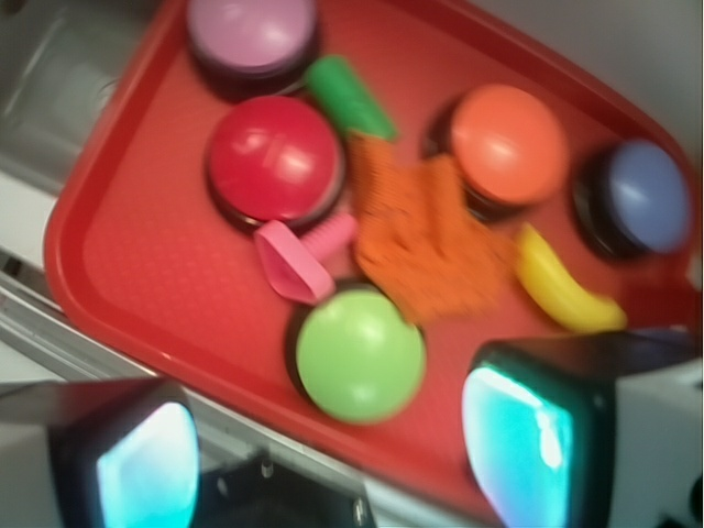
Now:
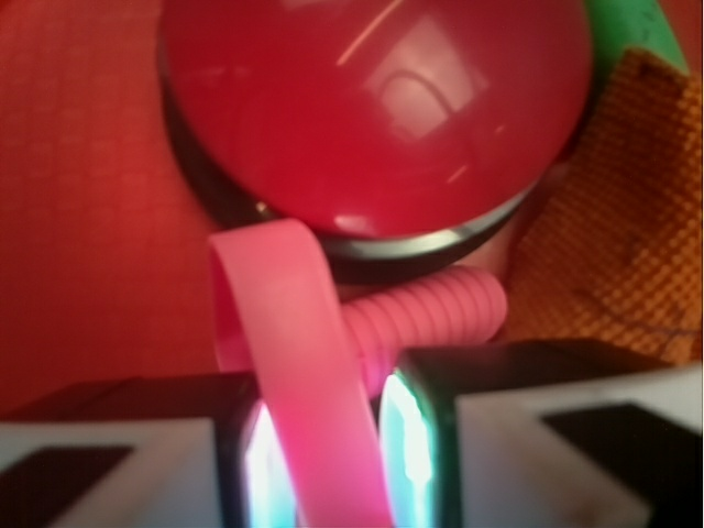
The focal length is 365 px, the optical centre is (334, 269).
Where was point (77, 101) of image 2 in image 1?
[173, 209]
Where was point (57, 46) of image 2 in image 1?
[155, 190]
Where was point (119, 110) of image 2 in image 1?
[191, 207]
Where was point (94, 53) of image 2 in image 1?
[172, 189]
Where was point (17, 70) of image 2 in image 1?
[140, 205]
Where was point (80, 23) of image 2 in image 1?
[160, 178]
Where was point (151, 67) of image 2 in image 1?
[197, 187]
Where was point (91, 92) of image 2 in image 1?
[177, 204]
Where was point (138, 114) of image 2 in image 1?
[199, 206]
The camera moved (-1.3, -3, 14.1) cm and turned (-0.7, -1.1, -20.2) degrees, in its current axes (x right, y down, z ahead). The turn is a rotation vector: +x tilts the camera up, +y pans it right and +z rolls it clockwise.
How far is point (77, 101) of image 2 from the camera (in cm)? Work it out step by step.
Match in image 1: (173, 209)
Lens distortion: too large to triangulate
Estimated depth: about 8.4 cm
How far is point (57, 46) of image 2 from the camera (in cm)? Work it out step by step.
Match in image 1: (155, 190)
Lens distortion: too large to triangulate
Estimated depth: about 8.3 cm
